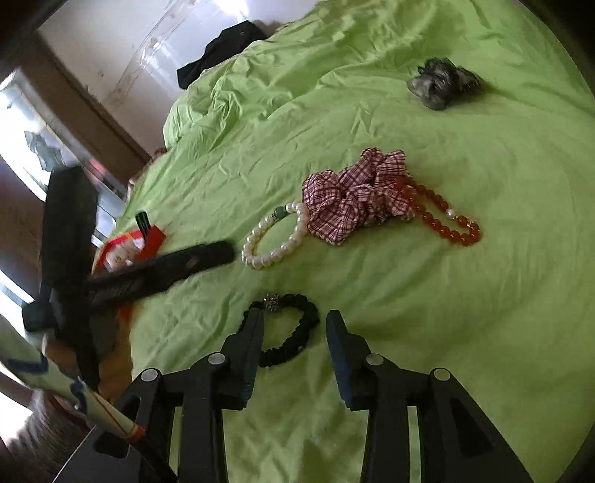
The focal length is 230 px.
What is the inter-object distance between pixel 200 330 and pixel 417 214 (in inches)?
7.82

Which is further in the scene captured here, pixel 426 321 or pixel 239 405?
pixel 426 321

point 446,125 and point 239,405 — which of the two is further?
point 446,125

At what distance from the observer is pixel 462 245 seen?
0.12 meters

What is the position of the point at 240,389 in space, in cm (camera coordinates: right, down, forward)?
(-1.7, 4.4, 6.5)

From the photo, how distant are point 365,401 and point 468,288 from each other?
0.09 meters

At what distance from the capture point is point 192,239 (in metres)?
0.27

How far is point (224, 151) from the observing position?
42.4cm

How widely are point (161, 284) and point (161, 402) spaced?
2.83 inches

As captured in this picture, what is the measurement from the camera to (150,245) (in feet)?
1.03

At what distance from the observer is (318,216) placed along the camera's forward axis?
0.563 feet

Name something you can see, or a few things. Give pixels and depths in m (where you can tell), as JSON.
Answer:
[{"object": "black hair tie", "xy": [288, 330]}, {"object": "red bead bracelet", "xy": [444, 217]}, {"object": "red box", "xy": [128, 247], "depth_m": 0.306}, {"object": "scrunchie", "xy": [353, 197], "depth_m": 0.152}, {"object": "black garment", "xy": [219, 52]}]

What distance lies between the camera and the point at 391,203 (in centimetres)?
14.0

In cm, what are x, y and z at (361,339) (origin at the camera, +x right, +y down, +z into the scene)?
(2.9, 3.5, 8.9)

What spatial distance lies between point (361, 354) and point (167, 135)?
2.689 feet

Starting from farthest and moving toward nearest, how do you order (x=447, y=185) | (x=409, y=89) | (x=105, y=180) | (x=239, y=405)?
(x=105, y=180) > (x=409, y=89) > (x=447, y=185) > (x=239, y=405)

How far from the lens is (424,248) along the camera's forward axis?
129mm

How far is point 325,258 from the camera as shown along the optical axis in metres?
0.16
